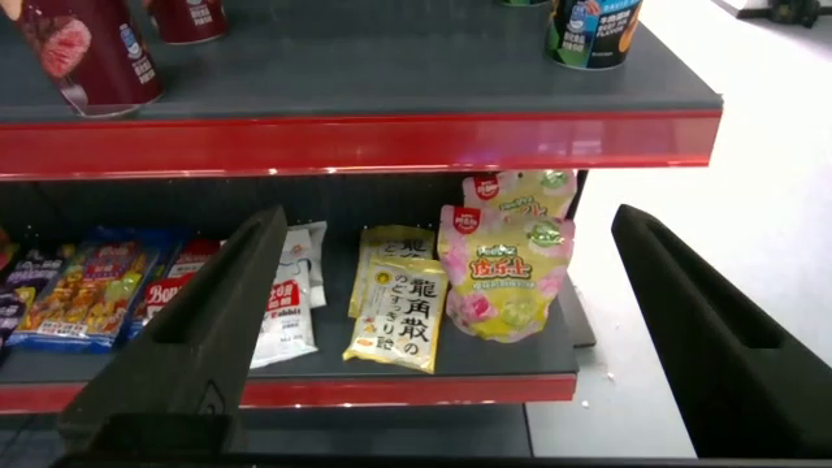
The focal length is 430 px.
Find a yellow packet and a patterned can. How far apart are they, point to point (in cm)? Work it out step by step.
Yellow packet: pixel (399, 312), depth ≈ 65.0 cm
Patterned can: pixel (592, 30), depth ≈ 31.4 cm
Offset across the image ≈ 31.1 cm
Depth offset = 65.0 − 31.4 = 33.6 cm
Distance = √(offset across the image² + depth offset²) = √(31.1² + 33.6²) = 45.8 cm
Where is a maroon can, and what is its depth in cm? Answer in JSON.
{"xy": [85, 52], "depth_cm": 27.7}
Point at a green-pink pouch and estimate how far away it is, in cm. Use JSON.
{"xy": [511, 260], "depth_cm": 56.0}
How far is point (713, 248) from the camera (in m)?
1.455
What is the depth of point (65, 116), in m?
0.307
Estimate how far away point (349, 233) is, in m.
0.801
